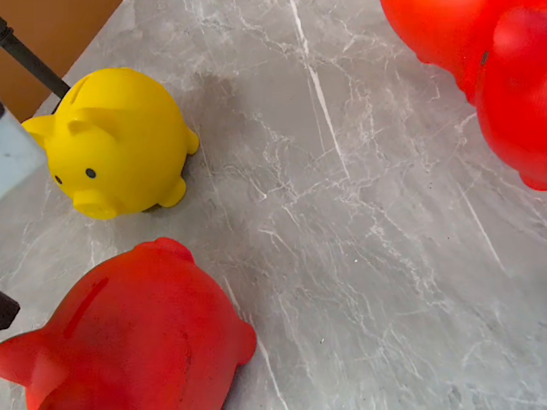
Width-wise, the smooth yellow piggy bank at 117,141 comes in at 10.6 centimeters.
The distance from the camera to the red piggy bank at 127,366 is 21.6 centimeters.
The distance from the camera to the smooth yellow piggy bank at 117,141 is 33.1 centimeters.
